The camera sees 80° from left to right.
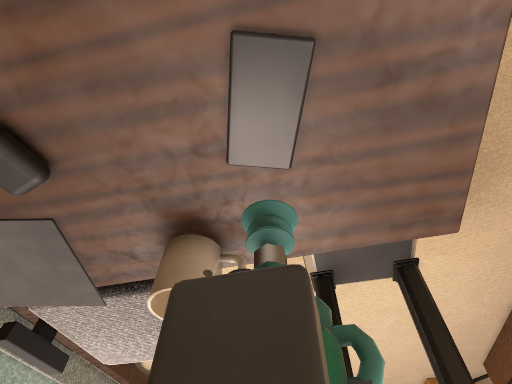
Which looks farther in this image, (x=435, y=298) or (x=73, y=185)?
(x=435, y=298)

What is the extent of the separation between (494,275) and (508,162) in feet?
2.760

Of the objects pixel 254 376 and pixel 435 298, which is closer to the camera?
pixel 254 376

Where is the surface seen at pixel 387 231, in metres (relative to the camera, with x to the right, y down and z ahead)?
(0.183, 0.055, 0.424)

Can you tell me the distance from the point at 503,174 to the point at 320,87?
1.403 metres

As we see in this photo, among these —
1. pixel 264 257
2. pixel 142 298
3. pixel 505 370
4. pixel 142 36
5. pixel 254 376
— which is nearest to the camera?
pixel 254 376

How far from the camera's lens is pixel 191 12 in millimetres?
257

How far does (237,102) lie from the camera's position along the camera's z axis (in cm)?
29.8

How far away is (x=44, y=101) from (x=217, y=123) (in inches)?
6.87

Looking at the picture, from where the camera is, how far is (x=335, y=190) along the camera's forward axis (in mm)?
378

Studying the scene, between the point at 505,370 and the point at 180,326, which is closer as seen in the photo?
the point at 180,326

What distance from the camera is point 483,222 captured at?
1476 millimetres

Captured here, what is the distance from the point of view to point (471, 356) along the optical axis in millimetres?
2431

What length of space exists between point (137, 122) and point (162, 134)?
1.08 inches

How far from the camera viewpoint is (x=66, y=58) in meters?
0.281

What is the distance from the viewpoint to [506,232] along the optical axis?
1.519 metres

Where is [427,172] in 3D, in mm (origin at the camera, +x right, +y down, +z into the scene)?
(202, -23, 360)

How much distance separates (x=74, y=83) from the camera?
29.6cm

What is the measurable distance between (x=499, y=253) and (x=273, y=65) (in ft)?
6.263

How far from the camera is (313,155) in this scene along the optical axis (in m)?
0.346

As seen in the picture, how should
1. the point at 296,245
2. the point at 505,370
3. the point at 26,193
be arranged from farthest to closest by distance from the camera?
the point at 505,370
the point at 296,245
the point at 26,193

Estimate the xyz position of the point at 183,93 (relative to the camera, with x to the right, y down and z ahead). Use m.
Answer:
(-0.072, -0.097, 0.301)

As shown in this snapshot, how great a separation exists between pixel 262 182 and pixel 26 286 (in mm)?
450
